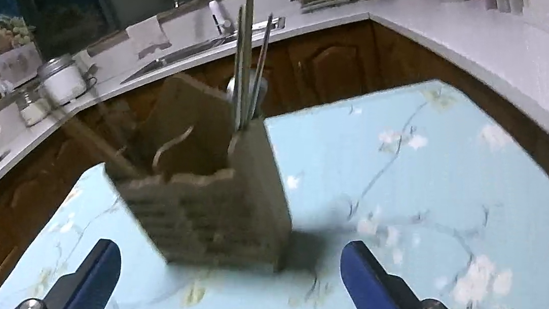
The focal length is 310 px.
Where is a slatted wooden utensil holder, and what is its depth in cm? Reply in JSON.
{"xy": [211, 202], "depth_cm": 25.6}
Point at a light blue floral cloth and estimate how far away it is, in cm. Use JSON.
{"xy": [411, 172], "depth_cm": 32.0}
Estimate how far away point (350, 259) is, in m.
0.10
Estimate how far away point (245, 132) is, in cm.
23.9
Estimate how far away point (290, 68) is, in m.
1.21
